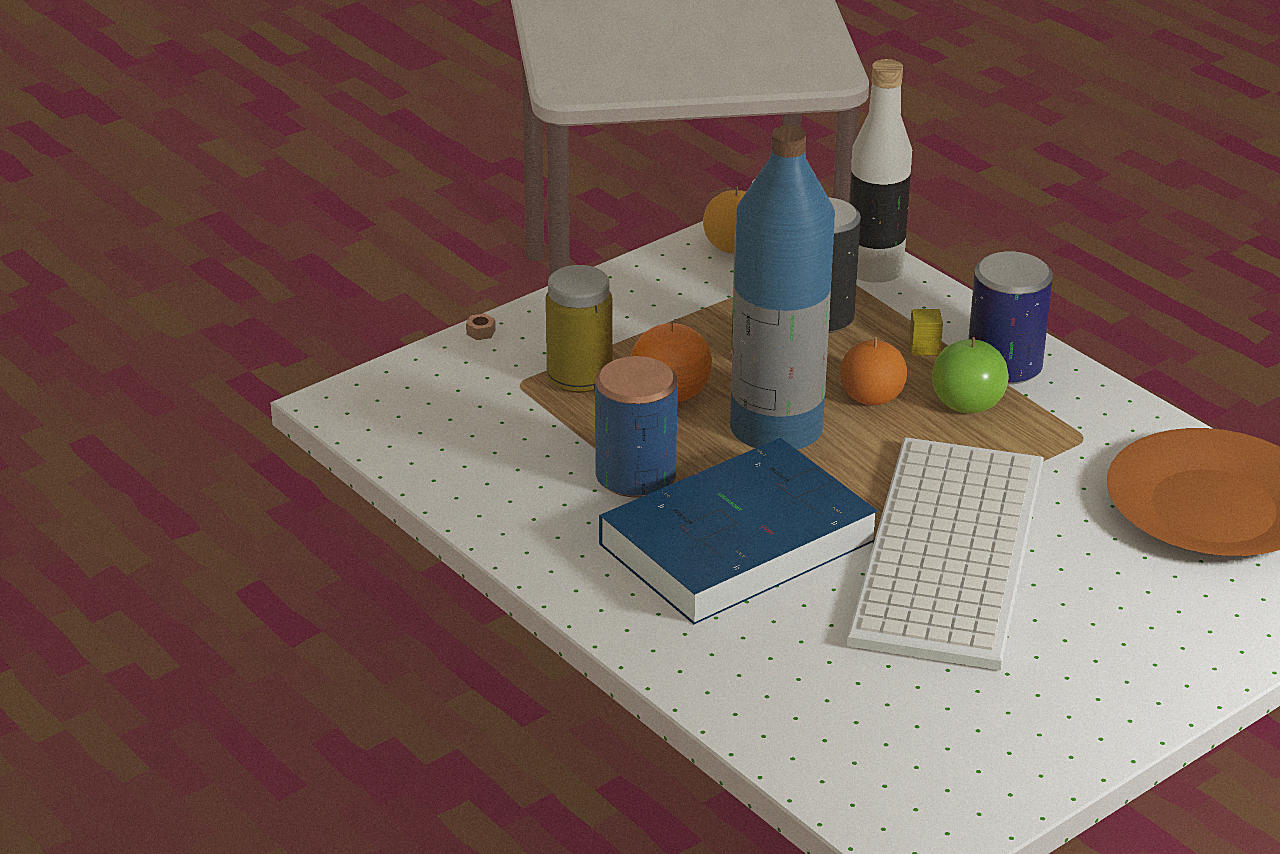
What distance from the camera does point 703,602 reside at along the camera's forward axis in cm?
228.7

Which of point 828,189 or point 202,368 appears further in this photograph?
point 828,189

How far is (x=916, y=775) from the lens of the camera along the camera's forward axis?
2138 mm

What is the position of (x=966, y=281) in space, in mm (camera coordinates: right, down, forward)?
(481, -214, 3961)

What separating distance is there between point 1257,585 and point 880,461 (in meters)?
0.364

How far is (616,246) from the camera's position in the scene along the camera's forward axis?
4.037 m

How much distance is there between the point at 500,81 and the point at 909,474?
2.173 m

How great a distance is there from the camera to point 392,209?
4.123 m

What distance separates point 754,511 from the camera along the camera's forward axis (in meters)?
2.369

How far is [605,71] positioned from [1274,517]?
4.482 ft

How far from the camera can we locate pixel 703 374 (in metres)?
2.538

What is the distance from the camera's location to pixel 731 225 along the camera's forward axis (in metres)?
2.754

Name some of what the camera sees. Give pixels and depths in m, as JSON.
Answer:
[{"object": "book", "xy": [737, 529], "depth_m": 2.347}, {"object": "can", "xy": [635, 426], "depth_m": 2.392}]

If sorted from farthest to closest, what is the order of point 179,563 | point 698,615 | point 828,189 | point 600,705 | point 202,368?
point 828,189 > point 202,368 > point 179,563 > point 600,705 > point 698,615

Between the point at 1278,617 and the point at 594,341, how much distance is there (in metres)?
0.682

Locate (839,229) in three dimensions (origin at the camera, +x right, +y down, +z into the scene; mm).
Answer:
(193, -191, 2600)

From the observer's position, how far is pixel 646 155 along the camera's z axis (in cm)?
426.8

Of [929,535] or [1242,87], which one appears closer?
[929,535]
